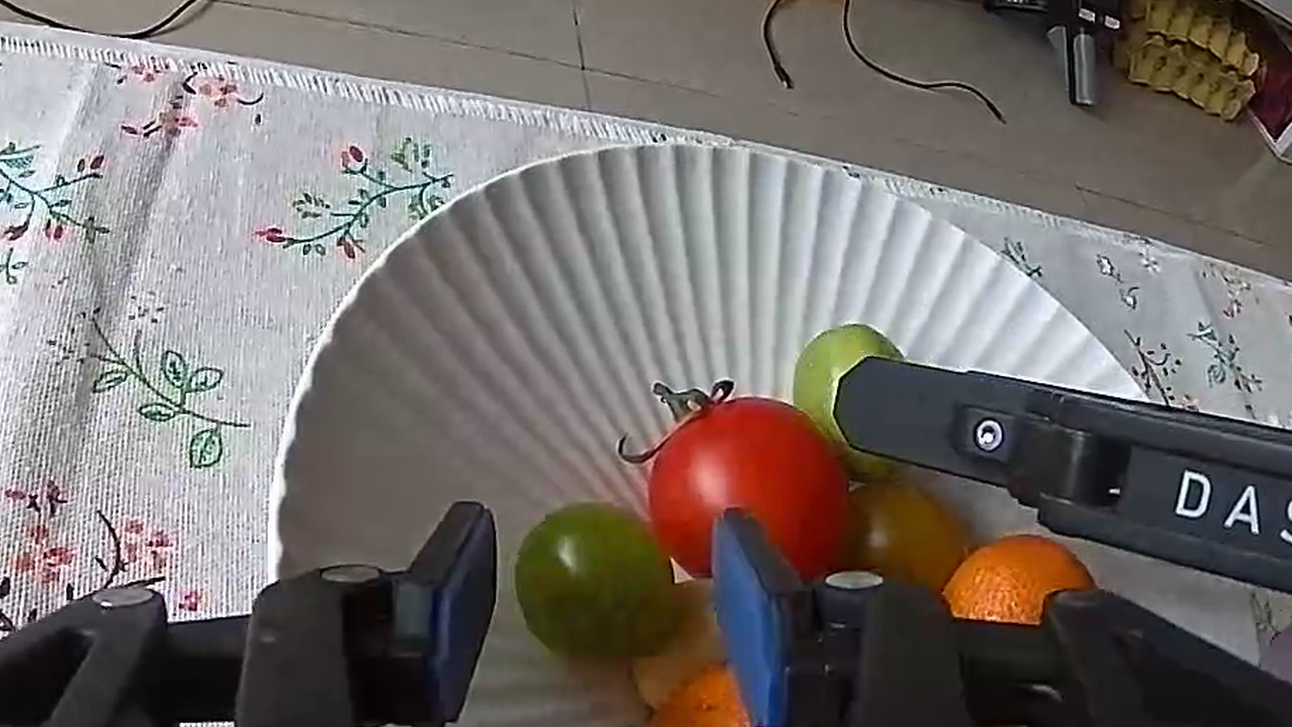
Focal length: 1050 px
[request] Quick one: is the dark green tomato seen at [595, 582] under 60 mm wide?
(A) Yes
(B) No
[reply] (A)
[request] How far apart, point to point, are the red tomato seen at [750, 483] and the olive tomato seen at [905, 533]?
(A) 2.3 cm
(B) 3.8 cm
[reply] (B)
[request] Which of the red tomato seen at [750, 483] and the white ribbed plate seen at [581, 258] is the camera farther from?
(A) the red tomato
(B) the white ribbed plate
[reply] (B)
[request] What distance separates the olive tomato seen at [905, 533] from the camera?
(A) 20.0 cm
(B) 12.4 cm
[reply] (A)
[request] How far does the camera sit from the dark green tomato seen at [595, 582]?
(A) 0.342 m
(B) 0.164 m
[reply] (B)
